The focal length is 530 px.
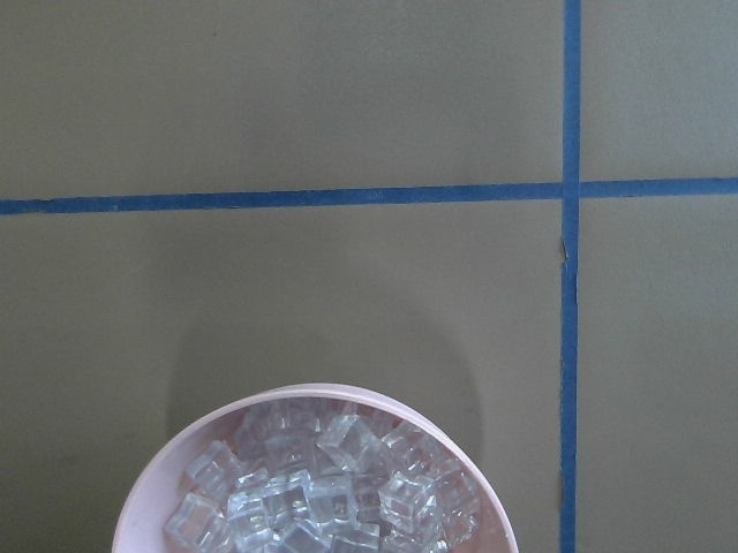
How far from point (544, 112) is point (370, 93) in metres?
0.108

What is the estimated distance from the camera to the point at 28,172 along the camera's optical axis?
1.138 feet

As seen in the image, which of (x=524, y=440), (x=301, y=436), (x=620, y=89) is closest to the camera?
(x=301, y=436)

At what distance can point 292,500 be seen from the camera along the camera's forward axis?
0.291 meters

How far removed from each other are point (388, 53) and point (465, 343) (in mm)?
188

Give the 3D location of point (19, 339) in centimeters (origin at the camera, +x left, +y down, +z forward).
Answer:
(23.6, 4.3, 35.7)

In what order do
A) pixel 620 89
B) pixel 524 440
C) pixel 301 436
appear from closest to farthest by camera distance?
pixel 301 436 < pixel 620 89 < pixel 524 440

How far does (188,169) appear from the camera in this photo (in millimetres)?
341

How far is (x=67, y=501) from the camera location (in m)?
0.365

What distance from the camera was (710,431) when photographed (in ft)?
1.113

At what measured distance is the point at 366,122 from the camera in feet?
1.093

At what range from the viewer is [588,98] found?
325mm

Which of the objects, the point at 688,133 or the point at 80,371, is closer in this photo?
the point at 688,133

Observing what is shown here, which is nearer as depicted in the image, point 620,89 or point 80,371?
point 620,89

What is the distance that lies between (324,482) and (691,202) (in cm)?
27.5

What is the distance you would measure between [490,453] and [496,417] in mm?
24

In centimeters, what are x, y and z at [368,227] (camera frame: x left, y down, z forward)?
(0.1, -3.0, 33.9)

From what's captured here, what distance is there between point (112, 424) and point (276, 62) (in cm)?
26.2

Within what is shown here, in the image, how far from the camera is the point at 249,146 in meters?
0.338

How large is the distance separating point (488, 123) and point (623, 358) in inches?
6.73

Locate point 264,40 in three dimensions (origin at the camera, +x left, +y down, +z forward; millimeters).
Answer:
(66, -146, 332)

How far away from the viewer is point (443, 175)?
334 millimetres

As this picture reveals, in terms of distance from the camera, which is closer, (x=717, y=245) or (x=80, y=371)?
(x=717, y=245)
